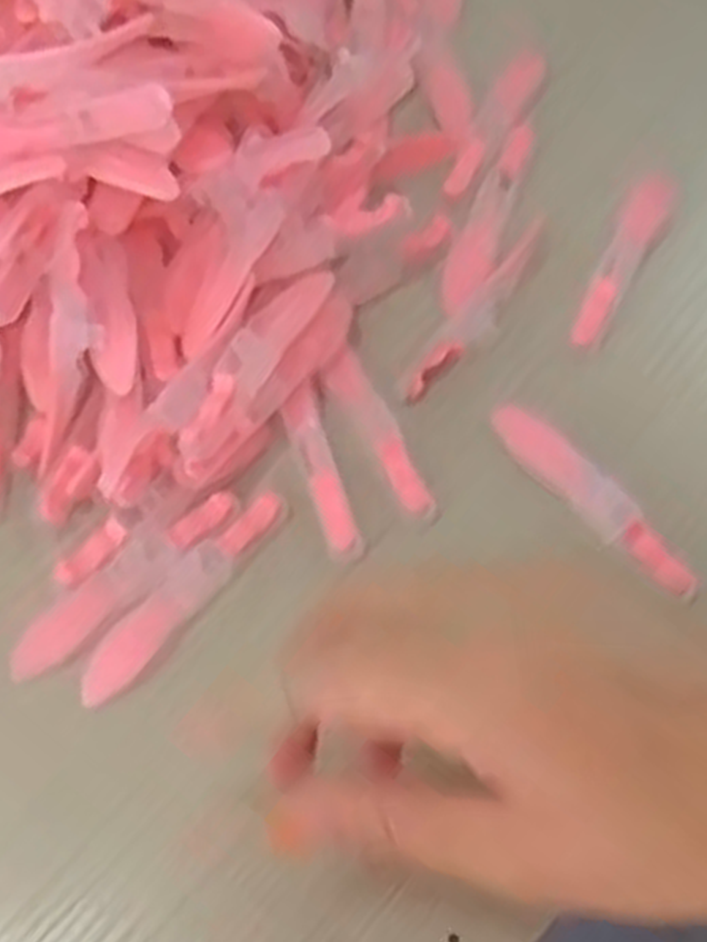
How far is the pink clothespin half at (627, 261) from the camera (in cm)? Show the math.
Edges: (663, 176), (583, 350)
Physical span ≈ 6.1 cm
Span in the image = √((663 − 583)² + (350 − 176)²) = 192 px
Focal length ≈ 1210 px
Distance = focal length × physical span ÷ span in the image = 1210 × 6.1 ÷ 192 = 38.4 cm
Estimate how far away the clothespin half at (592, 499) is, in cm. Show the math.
Edges: (495, 409), (695, 592)
Physical span ≈ 7.8 cm
Span in the image = √((695 − 495)² + (592 − 409)²) = 271 px
Distance = focal length × physical span ÷ span in the image = 1210 × 7.8 ÷ 271 = 34.8 cm
